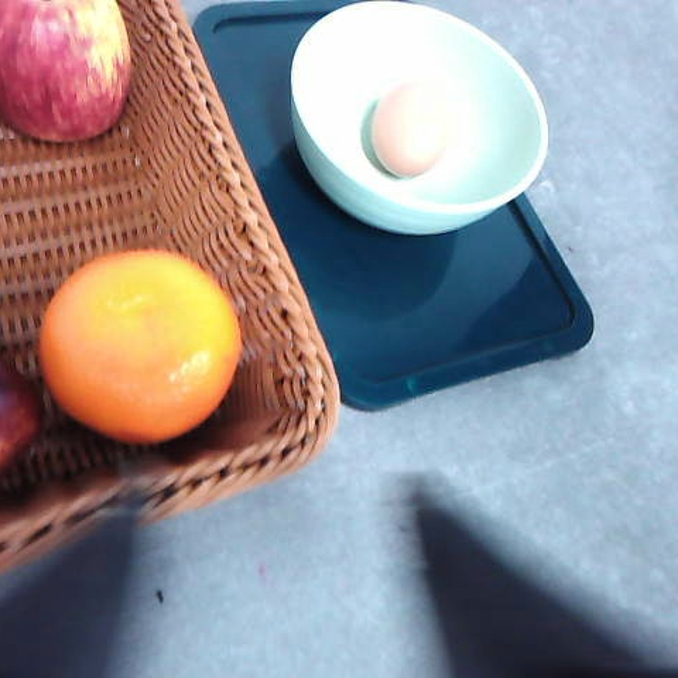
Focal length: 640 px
So which is further, the red apple seen at x=50, y=60 or the pale egg?
A. the pale egg B. the red apple
Answer:
A
